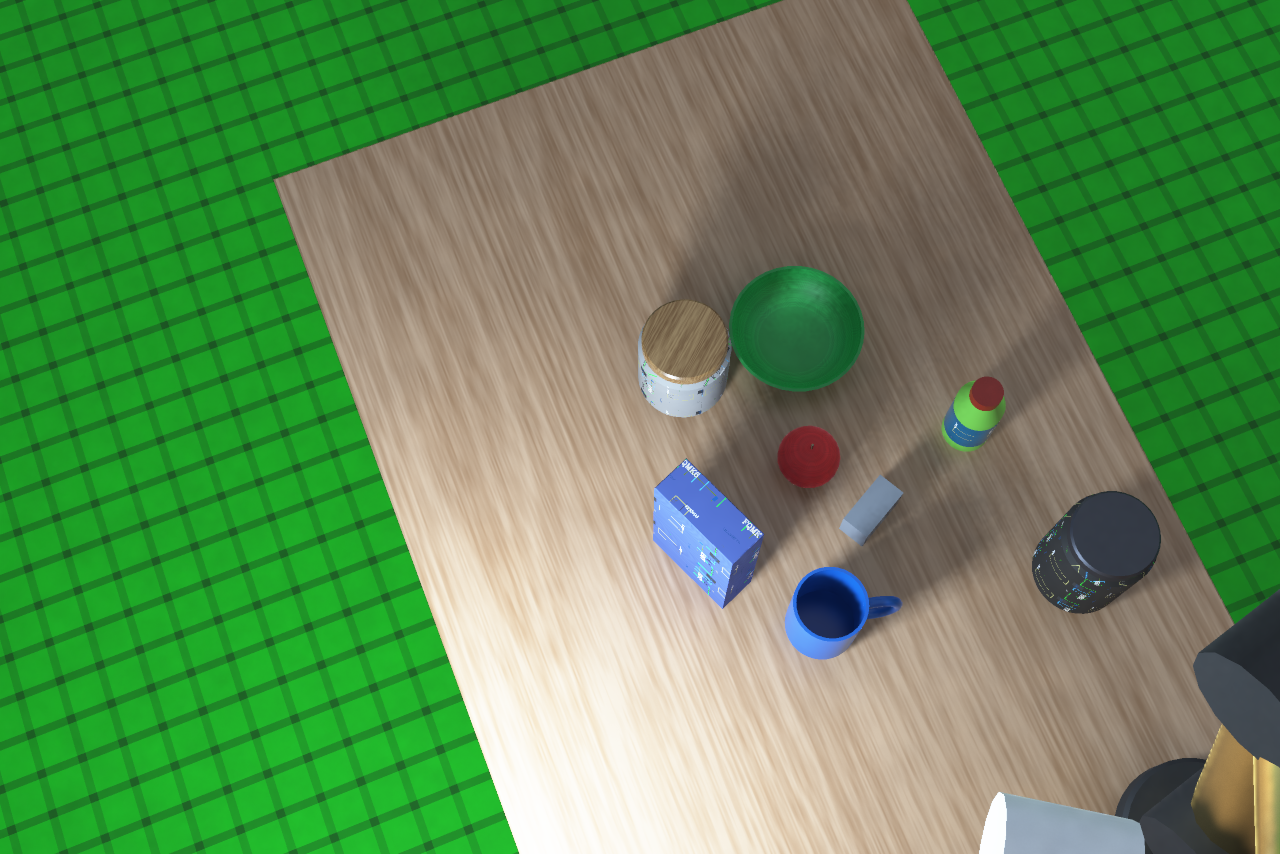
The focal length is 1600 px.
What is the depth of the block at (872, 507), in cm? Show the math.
Physical span ≈ 6.6 cm
Opposite edges: (849, 536), (892, 484)
Span in pixels = √((892 - 849)² + (536 - 484)²) = 67 px
Depth = focal length × physical span / span in pixels = 1600 × 6.6 / 67 = 157.6 cm
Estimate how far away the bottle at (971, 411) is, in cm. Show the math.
Physical span ≈ 4.6 cm
Opposite edges: (954, 400), (995, 426)
Span in pixels = √((995 - 954)² + (426 - 400)²) = 49 px
Depth = focal length × physical span / span in pixels = 1600 × 4.6 / 49 = 150.2 cm
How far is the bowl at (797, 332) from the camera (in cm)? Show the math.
Physical span ≈ 12.8 cm
Opposite edges: (797, 266), (797, 390)
Span in pixels = 390 - 266 = 124 px
Depth = focal length × physical span / span in pixels = 1600 × 12.8 / 124 = 165.2 cm
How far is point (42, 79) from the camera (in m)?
2.574
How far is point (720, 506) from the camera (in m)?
1.388
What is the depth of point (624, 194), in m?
1.686
